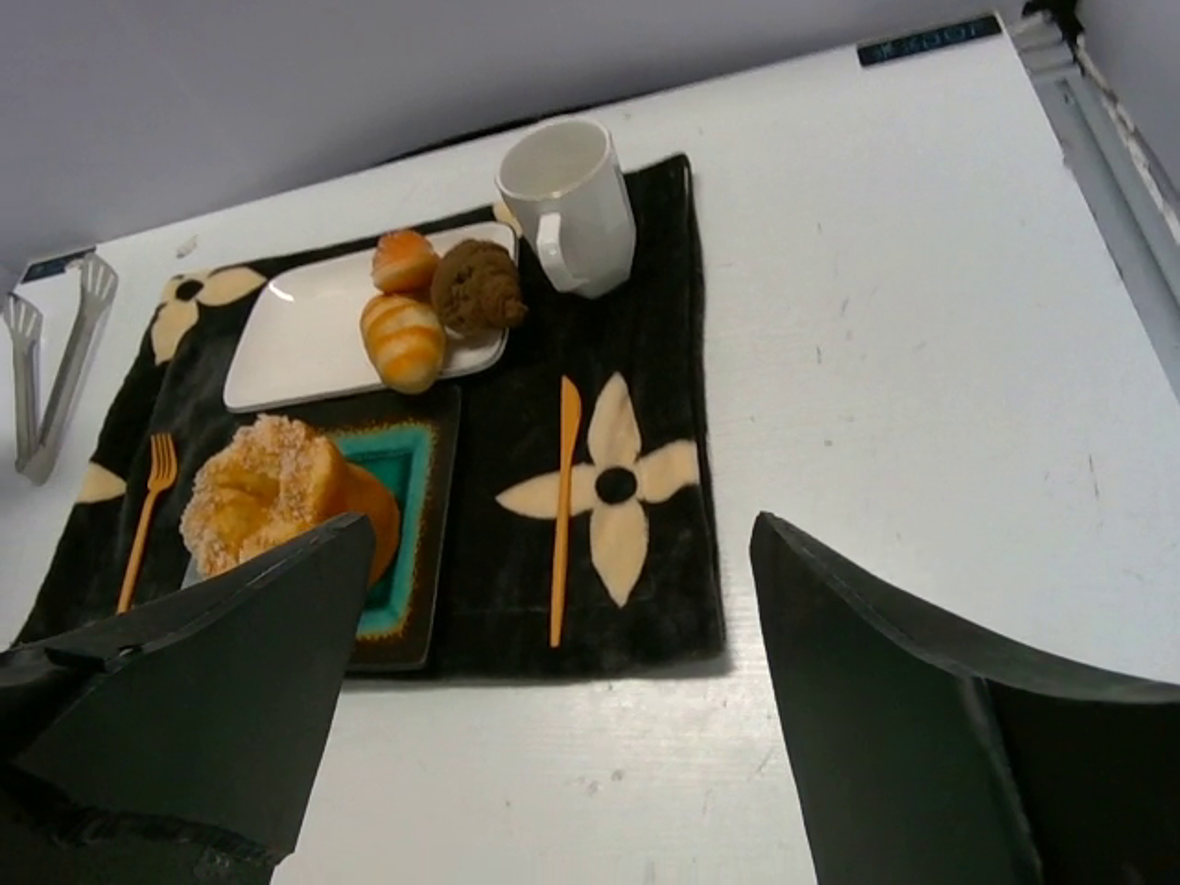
In the real world, how wide is the bread seen at [402, 332]?
[1] 11 cm
[2] 4 cm
[3] 18 cm
[4] 6 cm
=> [4]
Let me know the depth of the bread seen at [402, 332].
[1] 34 cm
[2] 52 cm
=> [2]
